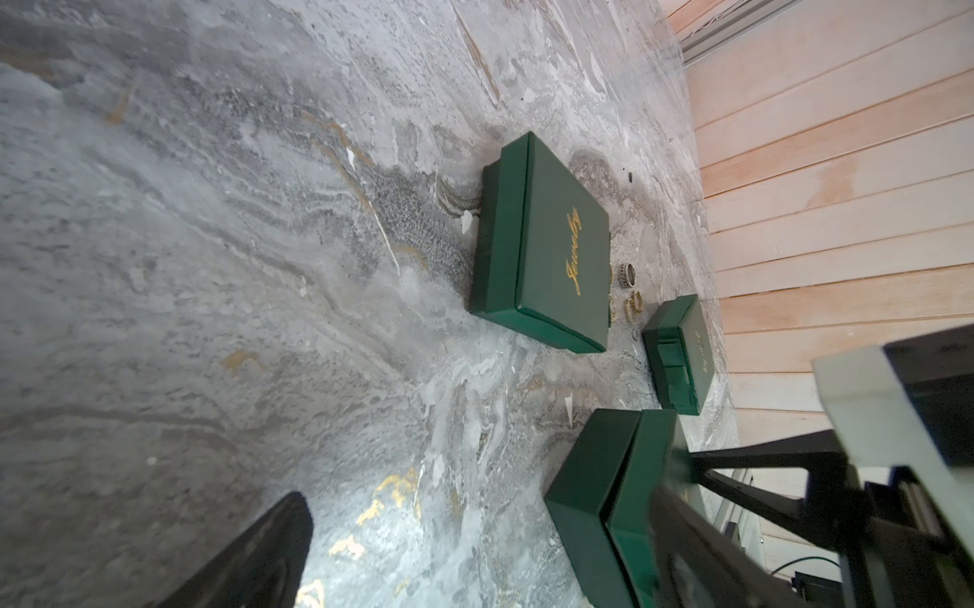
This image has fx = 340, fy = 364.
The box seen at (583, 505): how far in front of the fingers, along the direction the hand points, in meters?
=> 0.054 meters.
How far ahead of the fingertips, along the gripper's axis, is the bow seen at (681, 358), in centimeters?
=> 18.6 centimeters forward.
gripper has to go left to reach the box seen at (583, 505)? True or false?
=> false
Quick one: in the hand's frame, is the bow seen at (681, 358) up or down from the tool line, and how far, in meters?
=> It's 0.082 meters down.
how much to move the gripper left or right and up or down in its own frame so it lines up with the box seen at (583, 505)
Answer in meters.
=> Move 0.055 meters right and 0.078 meters down.
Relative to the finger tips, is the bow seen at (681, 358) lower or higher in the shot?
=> The bow seen at (681, 358) is higher in the shot.
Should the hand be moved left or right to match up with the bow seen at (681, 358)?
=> Right, judging by the image.
